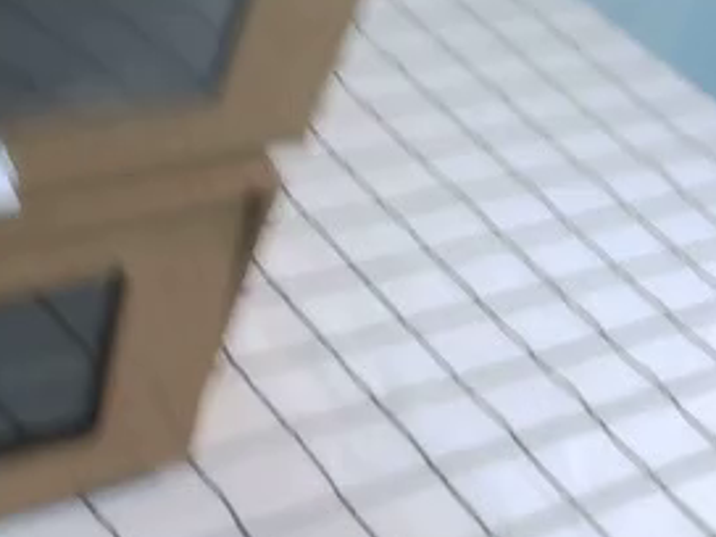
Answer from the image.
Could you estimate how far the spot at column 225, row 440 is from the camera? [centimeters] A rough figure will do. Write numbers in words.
sixty-one centimetres
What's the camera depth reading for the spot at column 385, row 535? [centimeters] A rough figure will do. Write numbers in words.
fifty-nine centimetres
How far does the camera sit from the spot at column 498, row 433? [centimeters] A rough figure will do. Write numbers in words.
sixty-six centimetres
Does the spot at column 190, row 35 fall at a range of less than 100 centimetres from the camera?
yes
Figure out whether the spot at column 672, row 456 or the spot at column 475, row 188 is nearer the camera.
the spot at column 672, row 456
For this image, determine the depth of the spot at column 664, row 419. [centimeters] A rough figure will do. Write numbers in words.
seventy centimetres
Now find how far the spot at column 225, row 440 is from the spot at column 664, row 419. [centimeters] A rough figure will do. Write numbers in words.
twenty-one centimetres
